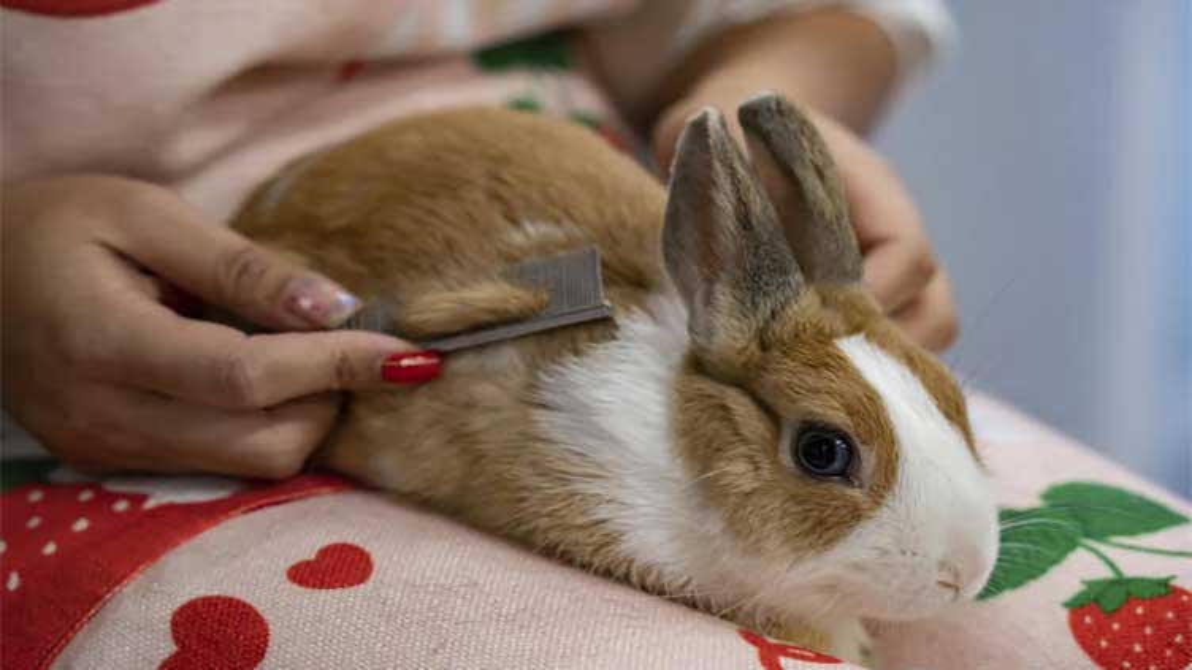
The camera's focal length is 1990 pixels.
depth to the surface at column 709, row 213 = 47.9 centimetres
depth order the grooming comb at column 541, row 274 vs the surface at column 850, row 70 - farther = the surface at column 850, row 70
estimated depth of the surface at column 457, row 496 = 50.2 centimetres
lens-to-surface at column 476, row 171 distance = 52.6 centimetres
